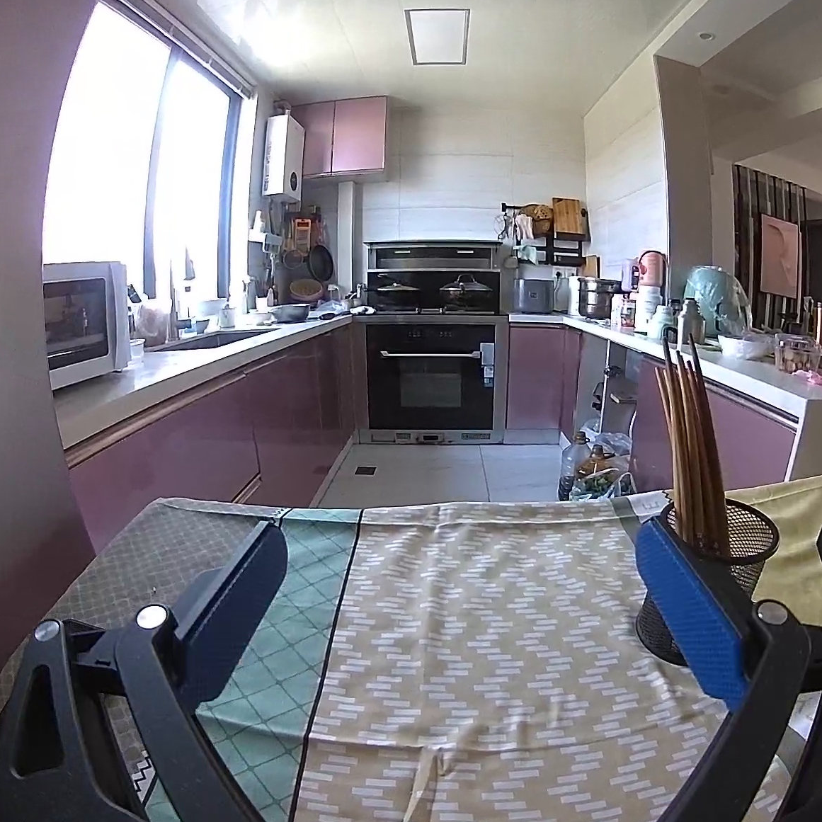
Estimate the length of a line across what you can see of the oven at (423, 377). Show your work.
True size ≈ 82.1 cm
Endpoints: (366, 377), (505, 379)
Size in pixels = √((505 - 366)² + (379 - 377)²) = 139 px
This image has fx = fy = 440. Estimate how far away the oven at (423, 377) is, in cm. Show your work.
Distance from the camera = focal length · true size / size in pixels = 440 · 82.1 / 139 = 259.9 cm
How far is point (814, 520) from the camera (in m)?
0.38
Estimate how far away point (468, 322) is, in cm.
247.9
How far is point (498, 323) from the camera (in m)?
2.49
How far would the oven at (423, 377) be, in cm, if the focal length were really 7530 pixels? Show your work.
Distance from the camera = focal length · true size / size in pixels = 7530 · 82.1 / 139 = 4447.6 cm
